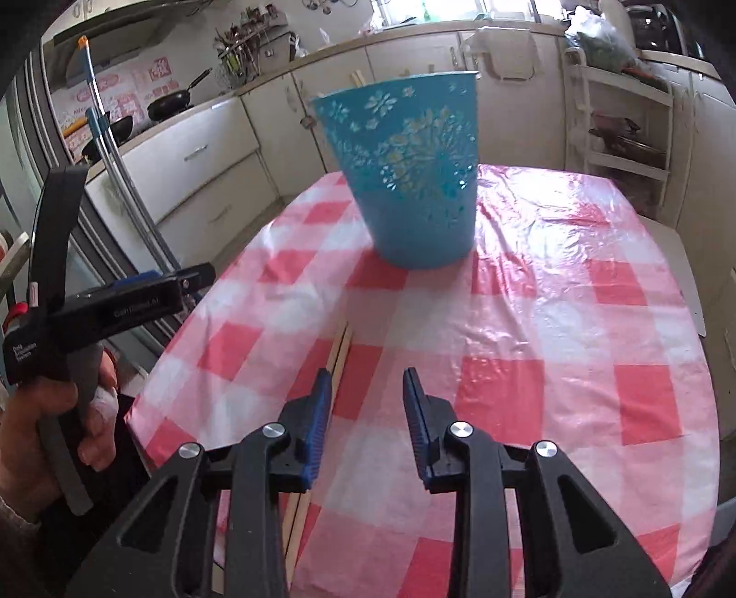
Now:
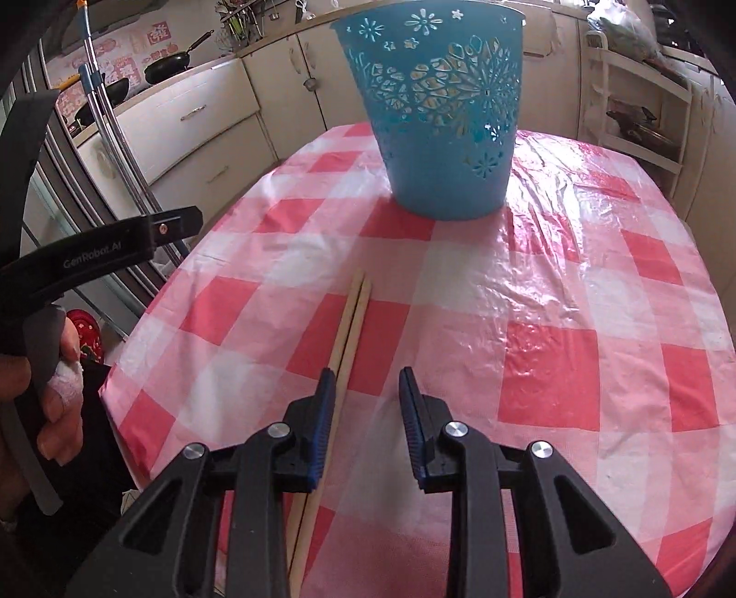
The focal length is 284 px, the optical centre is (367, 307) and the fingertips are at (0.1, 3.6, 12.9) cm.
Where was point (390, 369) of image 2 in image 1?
[364, 401]
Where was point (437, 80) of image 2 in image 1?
[396, 154]
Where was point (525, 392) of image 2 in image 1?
[473, 415]
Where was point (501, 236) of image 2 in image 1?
[465, 280]
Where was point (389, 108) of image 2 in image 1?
[362, 179]
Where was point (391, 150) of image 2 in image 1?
[367, 213]
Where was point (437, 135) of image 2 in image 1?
[402, 199]
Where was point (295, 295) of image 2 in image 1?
[292, 340]
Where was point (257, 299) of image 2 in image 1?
[261, 342]
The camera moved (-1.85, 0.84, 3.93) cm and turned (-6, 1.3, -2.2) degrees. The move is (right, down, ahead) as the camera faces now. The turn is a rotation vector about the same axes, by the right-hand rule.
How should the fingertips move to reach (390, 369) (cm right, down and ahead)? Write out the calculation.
In image 1: (364, 401)
Lens distortion: small
Corrected for the turn = (364, 401) rotated by (6, -1.3, 2.2) degrees = (355, 369)
Parallax in x = 355 − 390 = -35 px
Pixels from centre = 355 − 367 = -12 px
Depth = (focal length × move right − pixels from centre × move ahead) / parallax = (284 × (-1.85) − (-12) × 3.93) / (-35) = (-525.4 − (-47.16)) / (-35) = -478.24 / (-35) = 13.7 cm
Right of the camera = (x − centre x) × depth / focal length = (390 − 367) × 13.7 / 284 = 1.1 cm
Down from the camera = (y − centre y) × depth / focal length = (369 − 307) × 13.7 / 284 = 3.0 cm
Offset = (right, down, depth) − fingertips = (1.1, 3.0, 13.7) − (0.1, 3.6, 12.9) = (1.0, -0.6, 0.8) cm
Between the fingers? maybe
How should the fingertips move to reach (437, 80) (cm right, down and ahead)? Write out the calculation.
In image 1: (396, 154)
Lens distortion: too large to triangulate
Depth ≈ 11.3 cm
Right of the camera ≈ 3.8 cm
Down from the camera ≈ -12.3 cm
Offset = (right, down, depth) − fingertips = (3.8, -12.3, 11.3) − (0.1, 3.6, 12.9) = (3.7, -15.9, -1.6) cm
Between the fingers? no
